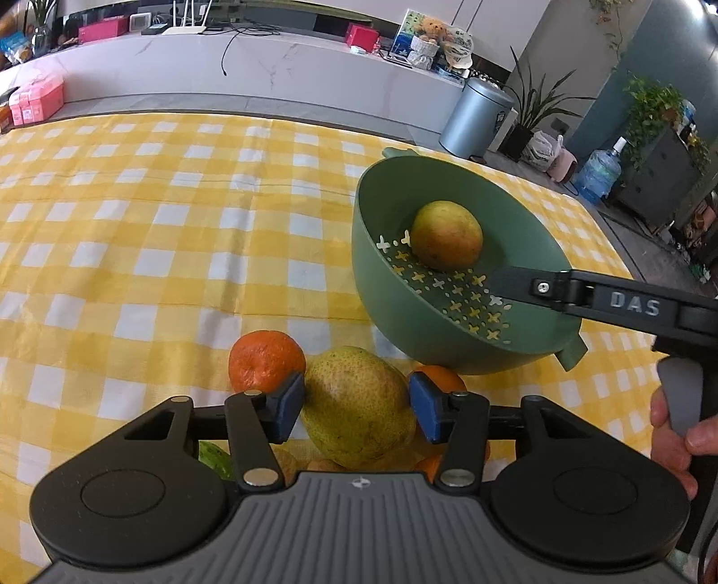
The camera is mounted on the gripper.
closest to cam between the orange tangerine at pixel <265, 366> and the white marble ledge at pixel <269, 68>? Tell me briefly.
That's the orange tangerine.
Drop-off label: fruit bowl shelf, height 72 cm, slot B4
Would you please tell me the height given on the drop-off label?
The height given on the label is 72 cm.
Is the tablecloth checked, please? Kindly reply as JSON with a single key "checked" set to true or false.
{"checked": true}
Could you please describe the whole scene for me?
A gripper is closing around a large yellow-green fruit on a table with a checked cloth, with orange fruits close by. A green colander holding another fruit is tilted beside it, and a hand is visible at the right edge. In the background there are a pale marble-look bench, a metal bin, potted plants and a large water bottle.
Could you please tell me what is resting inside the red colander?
The colander is green; a round fruit.
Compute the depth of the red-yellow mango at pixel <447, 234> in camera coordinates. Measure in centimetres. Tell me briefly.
Roughly 27.1 centimeters from the viewpoint.
